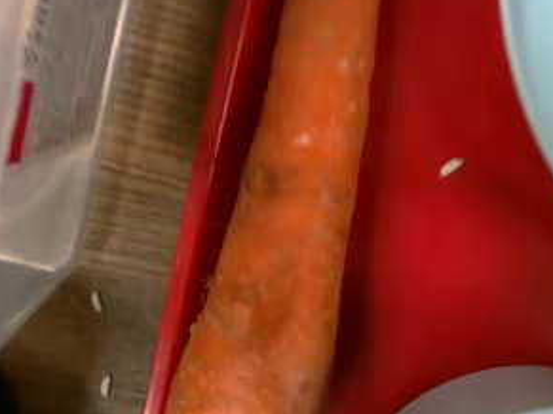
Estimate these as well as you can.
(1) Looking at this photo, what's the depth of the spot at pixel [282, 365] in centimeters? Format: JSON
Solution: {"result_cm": 13.2}
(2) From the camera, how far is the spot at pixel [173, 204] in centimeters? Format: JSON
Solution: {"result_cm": 16.6}
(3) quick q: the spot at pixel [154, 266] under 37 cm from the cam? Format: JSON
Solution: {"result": true}
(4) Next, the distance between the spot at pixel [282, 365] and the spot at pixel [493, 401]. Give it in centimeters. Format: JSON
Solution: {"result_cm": 6.1}
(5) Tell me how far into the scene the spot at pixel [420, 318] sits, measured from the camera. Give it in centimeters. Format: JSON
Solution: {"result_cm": 16.6}
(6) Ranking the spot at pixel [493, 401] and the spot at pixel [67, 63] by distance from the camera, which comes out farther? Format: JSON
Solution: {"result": "spot at pixel [493, 401]"}
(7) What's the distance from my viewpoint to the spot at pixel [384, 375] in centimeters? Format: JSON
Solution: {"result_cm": 16.9}
